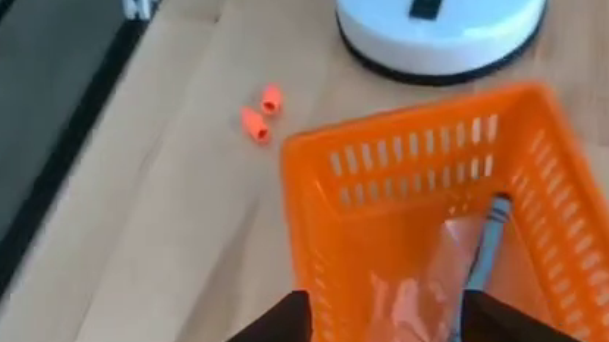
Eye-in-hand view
Question: How far should the end effector advance along its axis to be level with the orange basket seen at column 395, row 172?
Answer: ~4.7 inches

Question: Report the horizontal and vertical correction that brings the gripper in line with the orange basket seen at column 395, row 172.
Answer: 0.4 inches right, then 0.1 inches up

Question: The blue crayon seen at column 496, row 216 sits on which side of the fingers, left or right?
Answer: Right

Question: remaining end effector advance to the blue crayon seen at column 496, row 216?
Answer: ~4.5 inches

